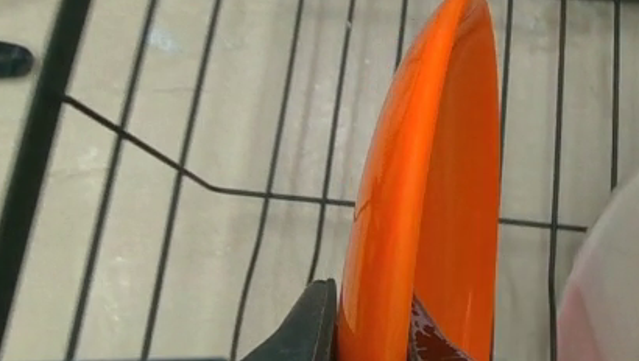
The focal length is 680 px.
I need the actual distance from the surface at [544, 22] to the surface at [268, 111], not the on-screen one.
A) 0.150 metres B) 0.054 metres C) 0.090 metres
A
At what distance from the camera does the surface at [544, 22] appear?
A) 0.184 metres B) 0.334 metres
B
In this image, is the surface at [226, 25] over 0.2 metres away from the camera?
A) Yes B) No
A
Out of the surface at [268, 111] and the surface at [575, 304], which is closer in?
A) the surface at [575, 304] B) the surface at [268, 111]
A
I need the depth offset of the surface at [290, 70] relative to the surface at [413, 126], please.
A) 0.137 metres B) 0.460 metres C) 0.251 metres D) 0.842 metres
C
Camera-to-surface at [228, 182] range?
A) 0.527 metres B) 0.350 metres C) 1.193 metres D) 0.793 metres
B
